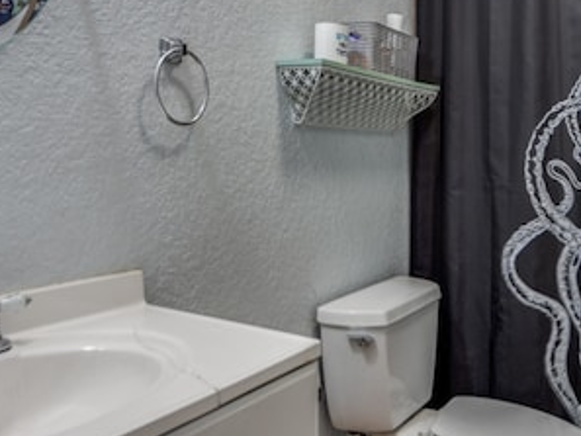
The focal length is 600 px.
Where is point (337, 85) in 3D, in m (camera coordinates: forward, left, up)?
(1.46, -0.12, 0.33)

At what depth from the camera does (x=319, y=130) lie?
1.59 metres

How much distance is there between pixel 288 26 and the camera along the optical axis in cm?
146

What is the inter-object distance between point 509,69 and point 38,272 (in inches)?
60.5

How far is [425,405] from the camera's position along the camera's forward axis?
1852 millimetres

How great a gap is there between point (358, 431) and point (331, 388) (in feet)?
0.49

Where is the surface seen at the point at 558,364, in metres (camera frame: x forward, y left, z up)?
(1.84, -0.81, -0.43)

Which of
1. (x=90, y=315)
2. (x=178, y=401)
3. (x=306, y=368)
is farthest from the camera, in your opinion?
(x=90, y=315)

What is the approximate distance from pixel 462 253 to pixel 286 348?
4.12 feet

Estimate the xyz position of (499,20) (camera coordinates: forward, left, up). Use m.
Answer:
(1.89, -0.68, 0.65)

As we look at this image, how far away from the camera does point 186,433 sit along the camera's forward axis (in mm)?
700

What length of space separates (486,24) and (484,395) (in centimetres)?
121

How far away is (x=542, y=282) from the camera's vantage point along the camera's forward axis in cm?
186

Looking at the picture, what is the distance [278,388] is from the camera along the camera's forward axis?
2.73 ft

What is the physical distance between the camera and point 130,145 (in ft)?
3.65

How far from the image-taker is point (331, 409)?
167cm

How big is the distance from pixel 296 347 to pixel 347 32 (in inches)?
35.6

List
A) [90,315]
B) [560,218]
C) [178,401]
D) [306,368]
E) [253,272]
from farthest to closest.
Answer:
[560,218] → [253,272] → [90,315] → [306,368] → [178,401]

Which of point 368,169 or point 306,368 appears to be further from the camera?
point 368,169

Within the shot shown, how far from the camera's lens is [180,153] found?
1206 mm

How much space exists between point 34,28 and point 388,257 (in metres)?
1.33

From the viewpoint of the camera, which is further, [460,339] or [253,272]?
[460,339]

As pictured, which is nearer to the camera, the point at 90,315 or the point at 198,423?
the point at 198,423
